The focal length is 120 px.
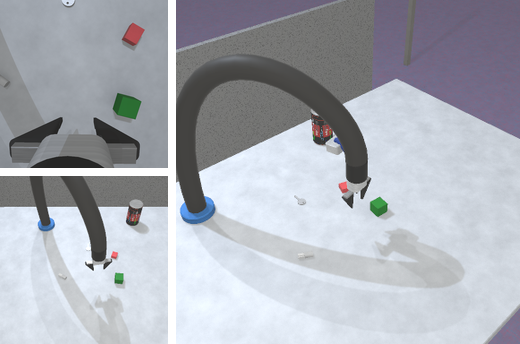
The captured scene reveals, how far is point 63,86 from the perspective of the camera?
9.07 inches

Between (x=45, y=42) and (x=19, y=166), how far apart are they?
0.261 metres

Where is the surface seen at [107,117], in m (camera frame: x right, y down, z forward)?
(0.048, 0.068, 0.240)

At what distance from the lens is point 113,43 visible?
0.222 metres

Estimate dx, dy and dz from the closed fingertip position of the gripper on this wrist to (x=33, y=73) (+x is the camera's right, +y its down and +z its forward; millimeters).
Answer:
(-89, -62, 85)

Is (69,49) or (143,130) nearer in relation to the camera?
(69,49)

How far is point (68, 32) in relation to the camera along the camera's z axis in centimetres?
21.8

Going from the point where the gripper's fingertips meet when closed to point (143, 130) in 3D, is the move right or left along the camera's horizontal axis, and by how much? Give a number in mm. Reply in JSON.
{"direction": "right", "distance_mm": 131}

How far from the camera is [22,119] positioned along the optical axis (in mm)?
238

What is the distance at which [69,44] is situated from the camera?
0.221 meters

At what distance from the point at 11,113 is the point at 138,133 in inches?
10.34

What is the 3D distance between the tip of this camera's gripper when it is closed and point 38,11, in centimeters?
20.0

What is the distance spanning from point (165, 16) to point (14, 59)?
0.290m

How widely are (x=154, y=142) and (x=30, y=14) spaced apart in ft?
1.146

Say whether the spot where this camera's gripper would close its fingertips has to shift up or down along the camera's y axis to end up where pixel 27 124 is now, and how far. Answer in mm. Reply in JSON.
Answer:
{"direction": "down", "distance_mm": 40}

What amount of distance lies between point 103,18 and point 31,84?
0.599 feet

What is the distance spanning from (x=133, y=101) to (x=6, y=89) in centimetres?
23.6

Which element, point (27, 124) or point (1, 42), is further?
point (27, 124)

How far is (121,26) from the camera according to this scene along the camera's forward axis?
8.59 inches

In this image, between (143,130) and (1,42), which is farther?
(143,130)

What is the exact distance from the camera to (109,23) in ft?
0.712

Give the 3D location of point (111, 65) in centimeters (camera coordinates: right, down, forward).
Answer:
(5.2, -3.6, 22.7)

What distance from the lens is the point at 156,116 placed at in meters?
0.242

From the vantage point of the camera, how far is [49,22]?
21.5 cm

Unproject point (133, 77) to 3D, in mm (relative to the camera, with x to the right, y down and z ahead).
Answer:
(95, -13, 231)
